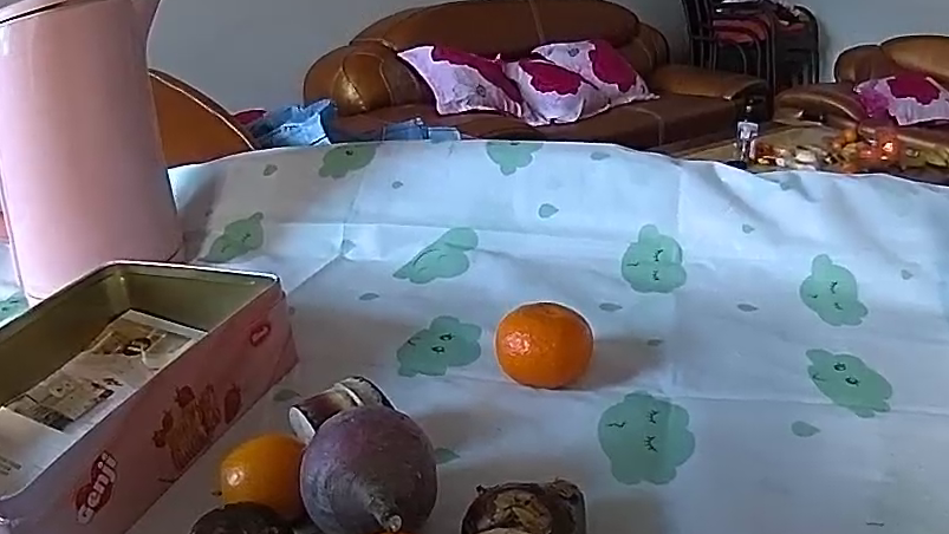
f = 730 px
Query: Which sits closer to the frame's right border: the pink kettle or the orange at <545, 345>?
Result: the orange
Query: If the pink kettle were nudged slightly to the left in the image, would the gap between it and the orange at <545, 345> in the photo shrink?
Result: no
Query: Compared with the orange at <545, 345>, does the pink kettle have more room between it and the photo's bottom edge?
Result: yes
